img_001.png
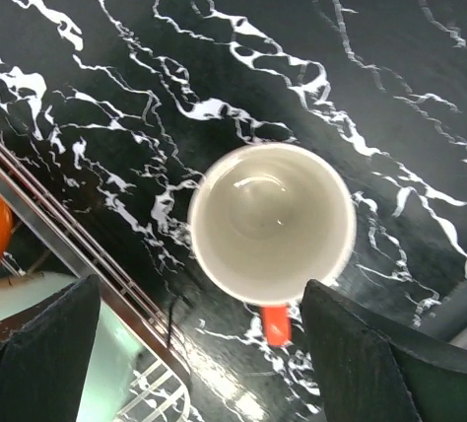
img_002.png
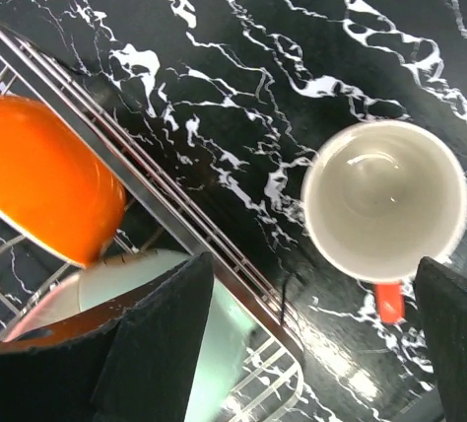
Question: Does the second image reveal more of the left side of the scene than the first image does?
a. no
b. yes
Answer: b

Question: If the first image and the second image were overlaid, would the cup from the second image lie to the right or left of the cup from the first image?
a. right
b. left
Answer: a

